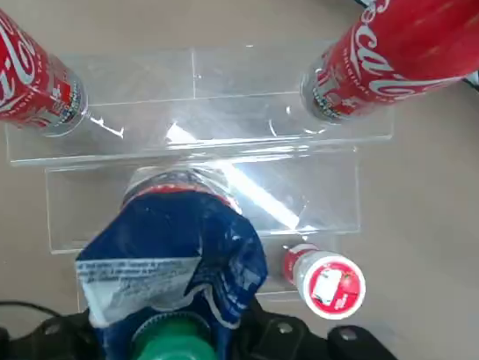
If the image were rotated 180 degrees, which side of the green cap located at x=171, y=352 would the red bottle located at x=412, y=44 be on, left or right? -> left
If you pan a magnifier upward starting at the photo's bottom edge, which of the red bottle located at x=412, y=44 or the green cap located at x=171, y=352 does it pass over first? -> the green cap
Going to the green cap located at x=171, y=352 after the red bottle located at x=412, y=44, would the gripper head left or right? -> left
